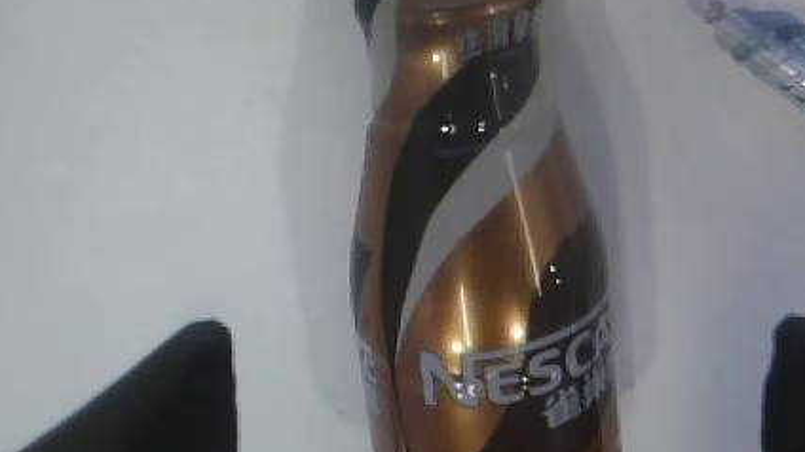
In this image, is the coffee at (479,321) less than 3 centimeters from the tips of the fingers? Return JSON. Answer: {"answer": false}
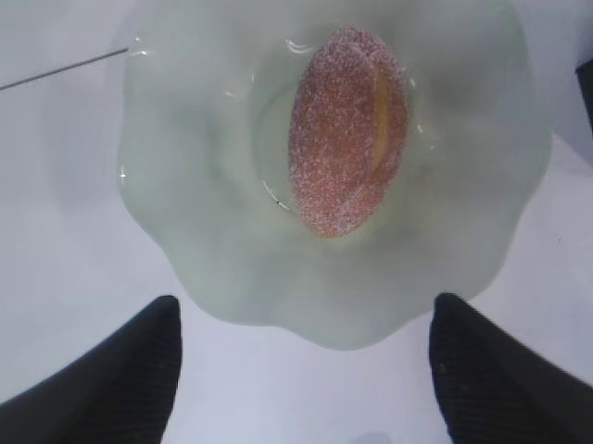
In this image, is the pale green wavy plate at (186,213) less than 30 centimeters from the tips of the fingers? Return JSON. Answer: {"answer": true}
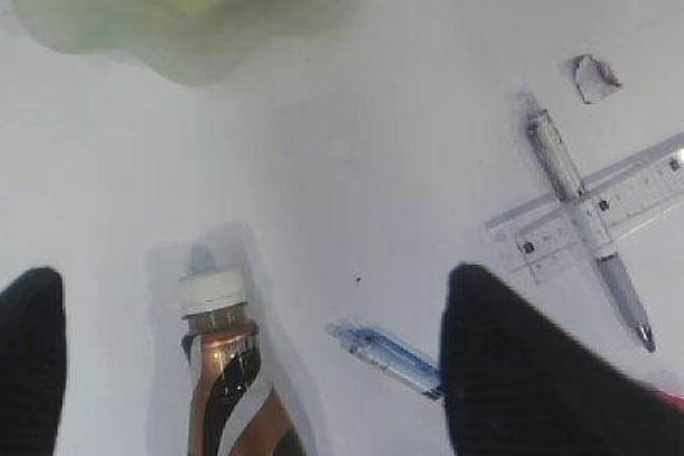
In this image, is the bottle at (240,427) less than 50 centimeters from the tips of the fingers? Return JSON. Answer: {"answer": true}
